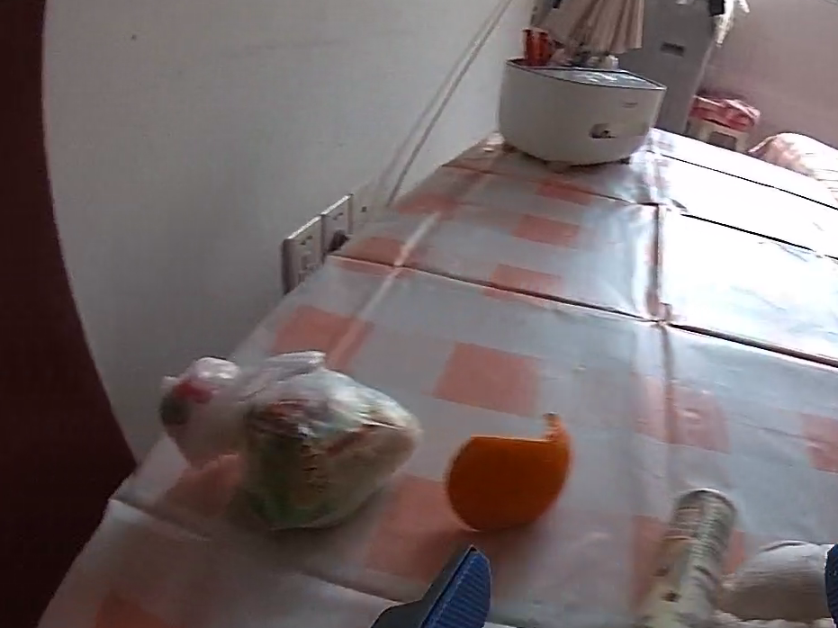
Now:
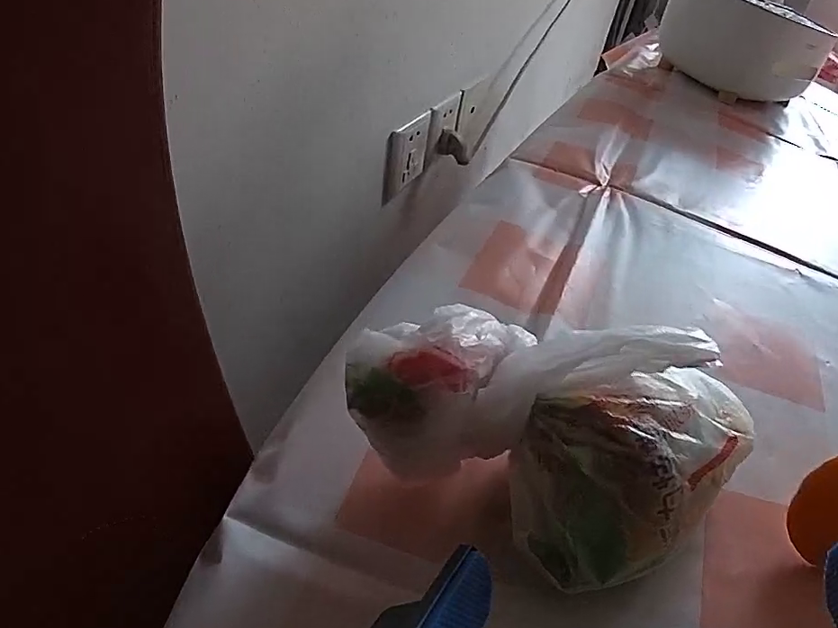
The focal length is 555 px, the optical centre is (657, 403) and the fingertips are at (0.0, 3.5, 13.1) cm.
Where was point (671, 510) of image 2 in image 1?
[313, 469]
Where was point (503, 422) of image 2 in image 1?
[228, 421]
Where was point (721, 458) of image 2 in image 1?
[356, 439]
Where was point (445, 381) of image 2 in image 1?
[193, 398]
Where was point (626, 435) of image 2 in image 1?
[283, 423]
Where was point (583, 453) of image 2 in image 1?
[266, 437]
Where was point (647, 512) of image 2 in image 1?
[298, 471]
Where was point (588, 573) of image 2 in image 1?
[275, 517]
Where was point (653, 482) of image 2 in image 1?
[297, 450]
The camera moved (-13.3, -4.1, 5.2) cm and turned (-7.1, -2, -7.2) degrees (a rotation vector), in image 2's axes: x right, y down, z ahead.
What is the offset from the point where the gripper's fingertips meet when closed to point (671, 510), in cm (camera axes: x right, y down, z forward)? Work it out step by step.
Same point in image 1: (313, 469)
Lens distortion: too large to triangulate
Estimated depth ≈ 14.0 cm
Right of the camera = (x - centre x) * depth / focal length = (671 - 657) * 14.0 / 555 = 0.4 cm
Down from the camera = (y - centre y) * depth / focal length = (510 - 403) * 14.0 / 555 = 2.7 cm
Offset = (right, down, depth) - fingertips = (0.4, 2.7, 14.0) - (0.0, 3.5, 13.1) = (0.4, -0.8, 0.9) cm
Between the fingers? maybe
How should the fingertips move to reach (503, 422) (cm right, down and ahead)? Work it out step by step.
Same point in image 1: (228, 421)
Lens distortion: too large to triangulate
Estimated depth ≈ 12.6 cm
Right of the camera = (x - centre x) * depth / focal length = (503 - 657) * 12.6 / 555 = -3.5 cm
Down from the camera = (y - centre y) * depth / focal length = (422 - 403) * 12.6 / 555 = 0.4 cm
Offset = (right, down, depth) - fingertips = (-3.5, 0.4, 12.6) - (0.0, 3.5, 13.1) = (-3.5, -3.1, -0.5) cm
Between the fingers? no
